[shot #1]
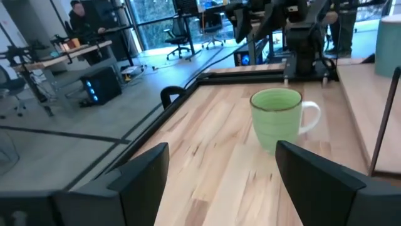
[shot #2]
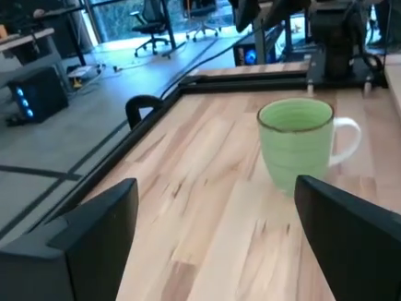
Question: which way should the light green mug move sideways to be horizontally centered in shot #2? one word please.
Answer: left

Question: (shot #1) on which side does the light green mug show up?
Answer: right

